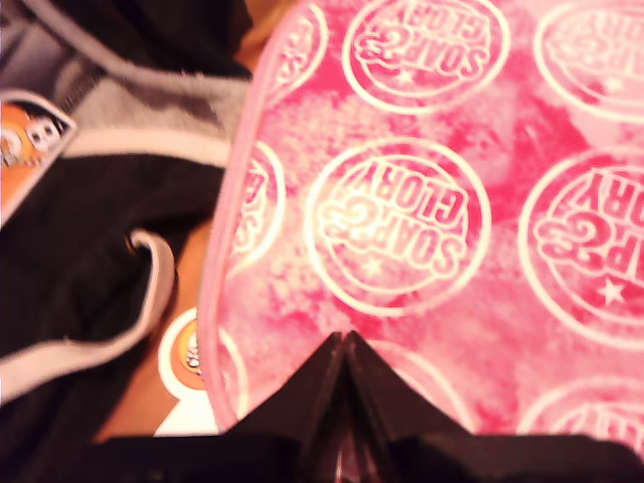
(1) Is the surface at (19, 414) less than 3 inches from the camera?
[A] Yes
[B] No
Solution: B
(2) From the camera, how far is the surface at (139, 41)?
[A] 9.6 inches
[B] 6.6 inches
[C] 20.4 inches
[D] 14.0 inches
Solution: A
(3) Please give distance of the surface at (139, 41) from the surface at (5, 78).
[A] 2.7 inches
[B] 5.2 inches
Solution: A
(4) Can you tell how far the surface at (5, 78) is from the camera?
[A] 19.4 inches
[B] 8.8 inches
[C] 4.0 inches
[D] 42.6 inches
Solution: B
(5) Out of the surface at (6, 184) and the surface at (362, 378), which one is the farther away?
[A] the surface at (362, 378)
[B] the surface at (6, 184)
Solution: B
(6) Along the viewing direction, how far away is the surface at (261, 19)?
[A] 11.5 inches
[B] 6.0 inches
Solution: A
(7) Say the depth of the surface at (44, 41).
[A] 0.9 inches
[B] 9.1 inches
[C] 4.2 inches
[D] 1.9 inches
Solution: B
